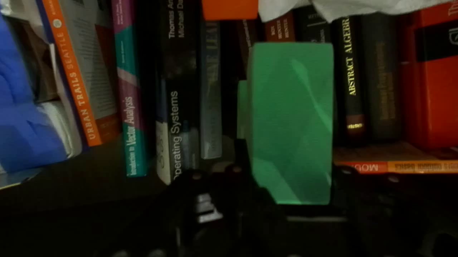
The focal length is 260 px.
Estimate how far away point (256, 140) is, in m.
0.12
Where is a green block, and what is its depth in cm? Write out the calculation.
Location: (291, 117)
Edges: (288, 42), (288, 205)
Size in pixels = 205 − 42 = 163 px
Real size ≈ 7.5 cm
Distance = focal length × real size / size in pixels = 260 × 7.5 / 163 = 12.0 cm
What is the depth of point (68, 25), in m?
0.24
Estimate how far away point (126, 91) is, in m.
0.29
